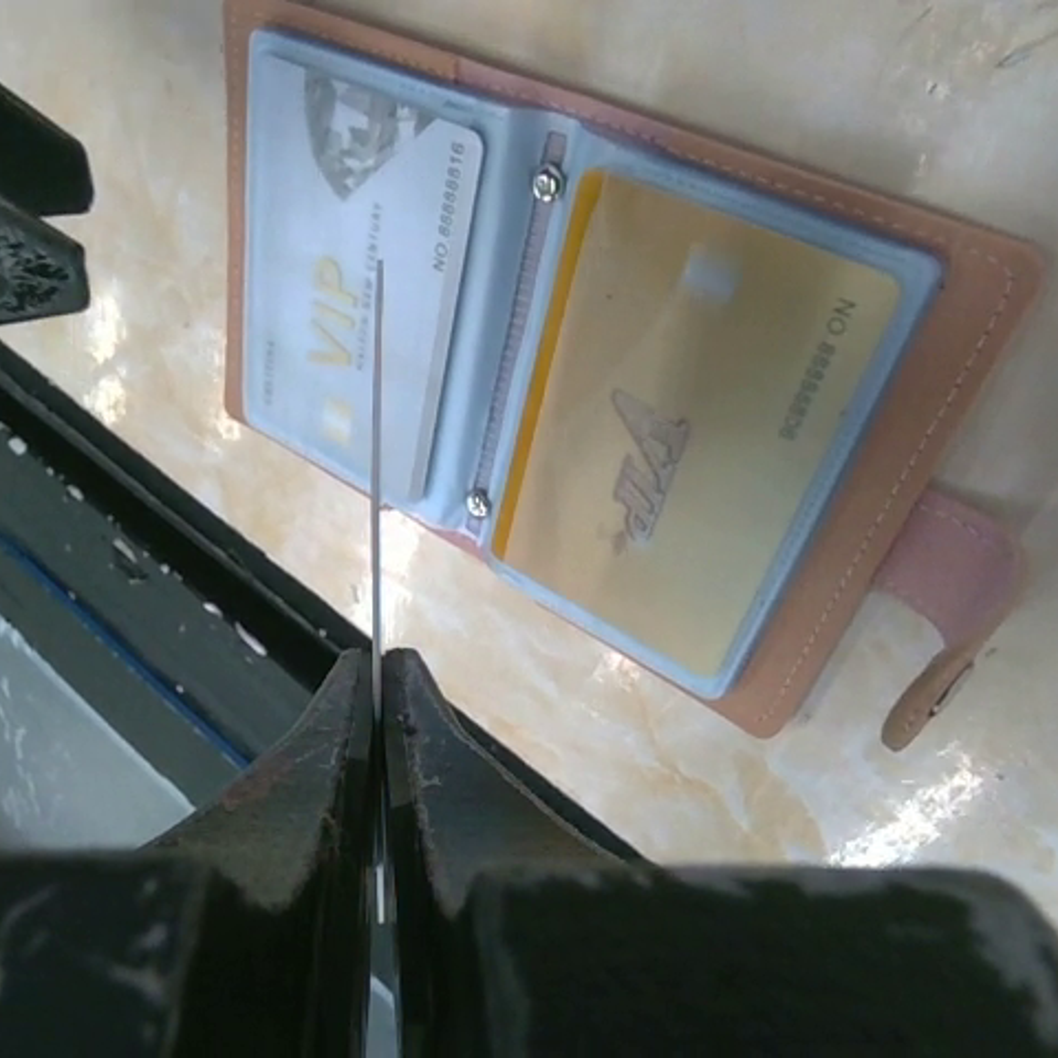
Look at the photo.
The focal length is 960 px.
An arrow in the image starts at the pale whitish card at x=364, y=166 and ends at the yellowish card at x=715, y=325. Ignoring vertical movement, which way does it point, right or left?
right
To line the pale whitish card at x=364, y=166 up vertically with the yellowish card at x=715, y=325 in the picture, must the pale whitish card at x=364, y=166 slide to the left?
no
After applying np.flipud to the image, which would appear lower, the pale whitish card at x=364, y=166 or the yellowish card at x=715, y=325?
the pale whitish card
